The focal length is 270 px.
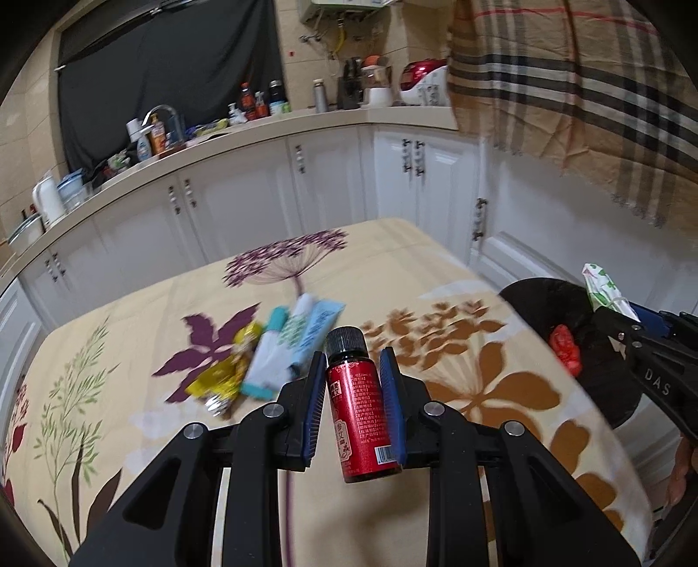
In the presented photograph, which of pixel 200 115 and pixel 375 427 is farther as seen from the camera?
pixel 200 115

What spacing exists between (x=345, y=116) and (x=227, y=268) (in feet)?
2.821

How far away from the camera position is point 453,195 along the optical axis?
2.249 ft

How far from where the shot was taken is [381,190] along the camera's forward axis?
42.68 inches

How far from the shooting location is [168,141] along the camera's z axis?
104.2 centimetres

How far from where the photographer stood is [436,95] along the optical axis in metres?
0.716

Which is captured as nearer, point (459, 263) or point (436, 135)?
point (459, 263)

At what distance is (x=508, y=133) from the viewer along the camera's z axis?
0.381 metres

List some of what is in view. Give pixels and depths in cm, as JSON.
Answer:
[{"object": "white cabinets", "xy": [244, 205], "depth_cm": 94.7}, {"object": "flowered worktop", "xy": [458, 358], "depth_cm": 18.9}]

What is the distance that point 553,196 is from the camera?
396 mm

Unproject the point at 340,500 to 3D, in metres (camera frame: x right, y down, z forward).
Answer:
(-0.007, 0.120, 0.120)

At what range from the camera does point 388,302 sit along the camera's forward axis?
24.7 centimetres

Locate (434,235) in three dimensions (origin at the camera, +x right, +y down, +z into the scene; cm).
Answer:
(27.2, -19.3, 85.3)

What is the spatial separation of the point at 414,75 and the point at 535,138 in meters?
0.762

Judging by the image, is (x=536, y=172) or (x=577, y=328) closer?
(x=577, y=328)

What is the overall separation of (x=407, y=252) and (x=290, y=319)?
160 mm

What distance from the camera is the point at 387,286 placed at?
10.42 inches

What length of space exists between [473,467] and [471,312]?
190mm
